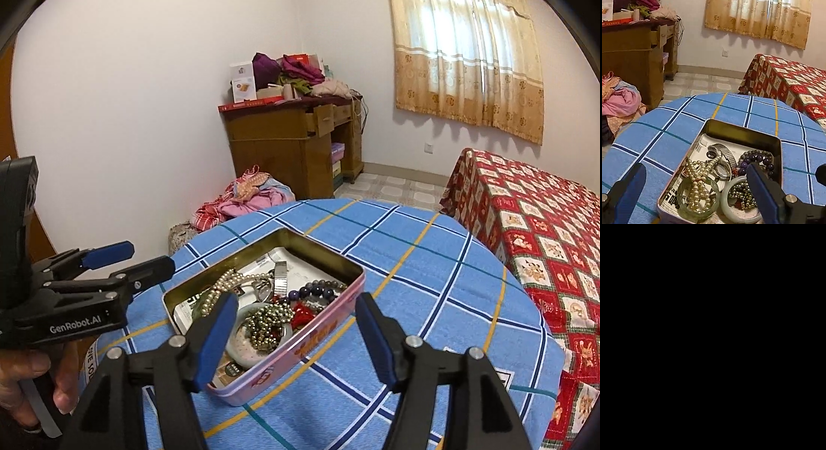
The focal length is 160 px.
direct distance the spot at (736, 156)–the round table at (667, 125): 154mm
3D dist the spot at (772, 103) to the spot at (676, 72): 2006mm
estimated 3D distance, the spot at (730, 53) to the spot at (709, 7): 719mm
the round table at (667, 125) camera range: 326mm
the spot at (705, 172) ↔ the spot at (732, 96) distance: 303mm
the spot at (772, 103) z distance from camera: 482mm
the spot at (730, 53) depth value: 2182mm
